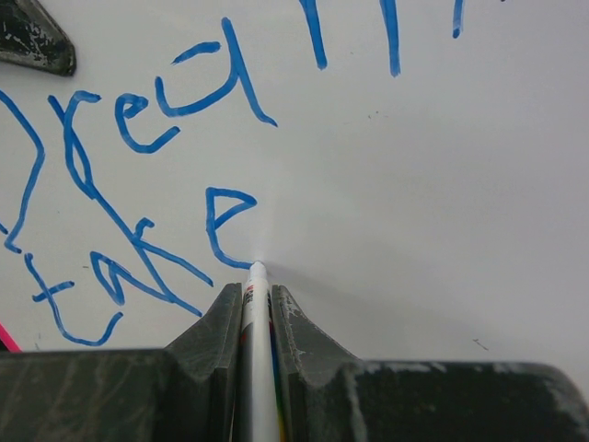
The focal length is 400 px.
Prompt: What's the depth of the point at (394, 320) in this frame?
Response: 19.5 cm

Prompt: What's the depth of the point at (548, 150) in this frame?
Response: 16.4 cm

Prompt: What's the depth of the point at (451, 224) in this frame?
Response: 17.6 cm

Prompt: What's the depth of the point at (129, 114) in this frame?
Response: 15.8 cm

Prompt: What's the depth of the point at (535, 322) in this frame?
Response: 19.5 cm

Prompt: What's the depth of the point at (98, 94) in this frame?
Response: 15.4 cm

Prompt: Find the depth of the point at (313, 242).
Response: 18.0 cm

